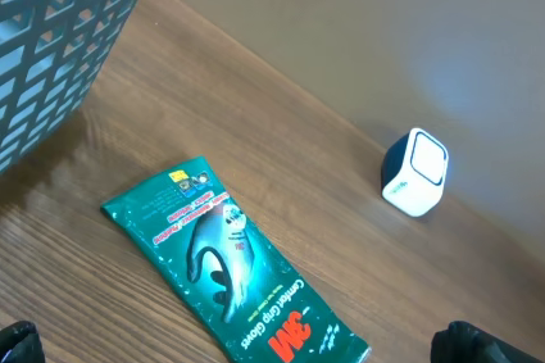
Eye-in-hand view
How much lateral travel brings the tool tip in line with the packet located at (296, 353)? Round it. Right: 5 cm
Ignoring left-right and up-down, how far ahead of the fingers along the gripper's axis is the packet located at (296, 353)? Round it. Roughly 23 cm
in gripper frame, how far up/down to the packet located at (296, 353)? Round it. Down: 25 cm
